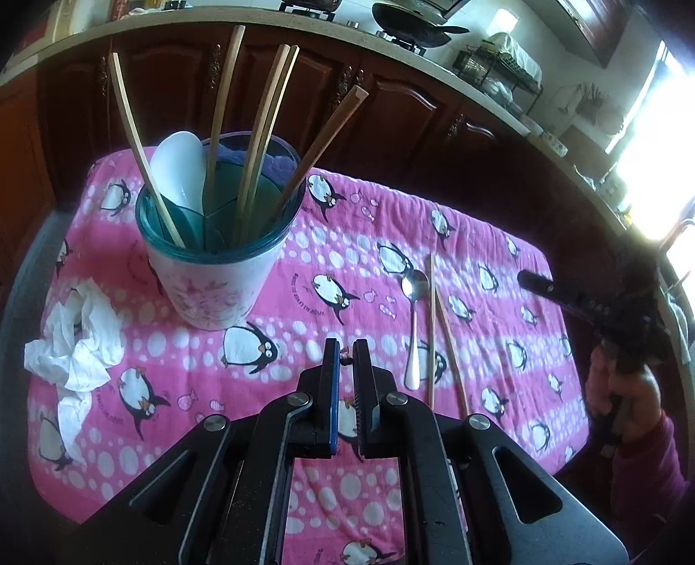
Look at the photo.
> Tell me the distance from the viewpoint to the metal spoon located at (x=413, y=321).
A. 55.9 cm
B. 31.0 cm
B
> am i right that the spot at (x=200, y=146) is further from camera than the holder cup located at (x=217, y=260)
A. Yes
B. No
A
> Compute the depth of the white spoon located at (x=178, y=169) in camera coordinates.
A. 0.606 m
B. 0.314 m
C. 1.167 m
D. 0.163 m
D
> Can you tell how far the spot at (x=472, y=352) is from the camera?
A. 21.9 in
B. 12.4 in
B
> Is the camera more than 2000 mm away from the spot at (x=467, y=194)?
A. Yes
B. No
B
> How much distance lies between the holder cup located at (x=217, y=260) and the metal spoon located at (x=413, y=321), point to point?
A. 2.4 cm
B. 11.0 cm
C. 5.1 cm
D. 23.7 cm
D
